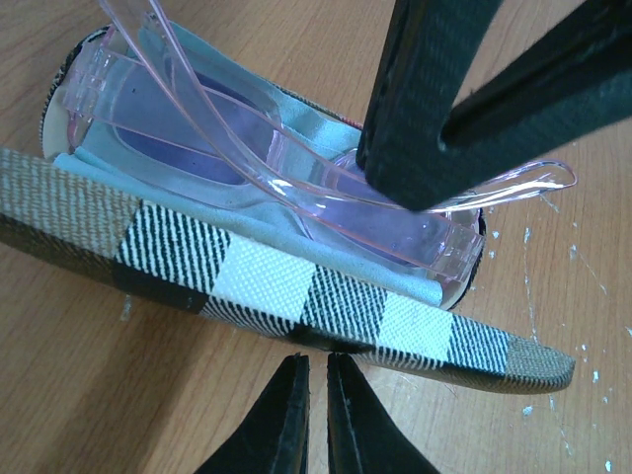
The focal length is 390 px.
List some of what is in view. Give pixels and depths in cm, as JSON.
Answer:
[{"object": "pale blue cloth", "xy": [212, 64], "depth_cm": 12.4}, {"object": "sunglasses", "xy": [248, 168], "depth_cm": 13.1}, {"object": "open checked case", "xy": [268, 286], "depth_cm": 6.8}]

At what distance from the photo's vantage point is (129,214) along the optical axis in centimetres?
6.2

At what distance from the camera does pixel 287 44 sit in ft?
0.592

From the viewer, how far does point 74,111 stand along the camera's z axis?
113mm

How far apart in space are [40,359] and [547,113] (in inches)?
5.37

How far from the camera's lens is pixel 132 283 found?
0.065m

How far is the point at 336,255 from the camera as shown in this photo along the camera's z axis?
0.437ft

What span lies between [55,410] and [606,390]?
0.814ft

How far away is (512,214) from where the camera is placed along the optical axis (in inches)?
8.32

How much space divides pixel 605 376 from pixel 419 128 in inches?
8.50

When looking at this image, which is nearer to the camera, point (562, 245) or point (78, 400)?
point (78, 400)

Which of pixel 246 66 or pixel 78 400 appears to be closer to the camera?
pixel 78 400

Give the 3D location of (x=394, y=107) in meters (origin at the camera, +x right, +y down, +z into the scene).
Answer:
(0.014, -0.022, 0.065)

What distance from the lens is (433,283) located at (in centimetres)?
14.2

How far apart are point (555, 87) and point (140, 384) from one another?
128 millimetres

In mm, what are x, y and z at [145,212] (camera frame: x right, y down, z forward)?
(-27, -4, 63)

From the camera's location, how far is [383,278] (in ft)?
0.448

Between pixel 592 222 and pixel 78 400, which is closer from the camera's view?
pixel 78 400
